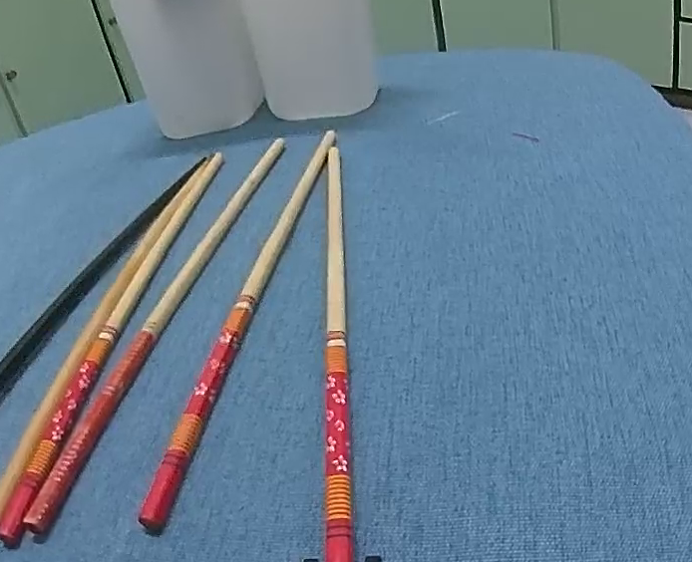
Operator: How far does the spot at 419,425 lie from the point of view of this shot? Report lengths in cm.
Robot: It's about 15.0 cm away.
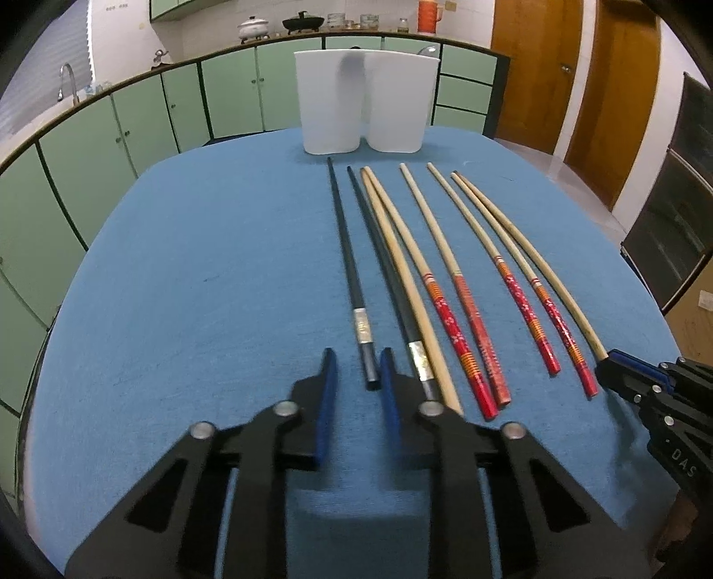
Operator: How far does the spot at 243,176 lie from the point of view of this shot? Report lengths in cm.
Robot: It's about 24.8 cm away.
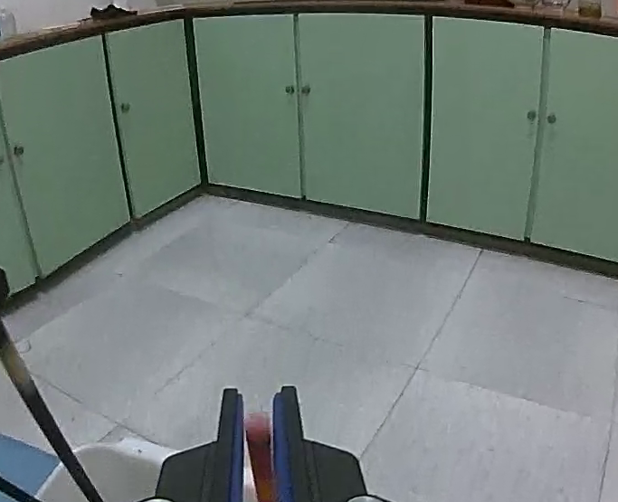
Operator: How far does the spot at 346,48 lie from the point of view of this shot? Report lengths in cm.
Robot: It's about 174.9 cm away.
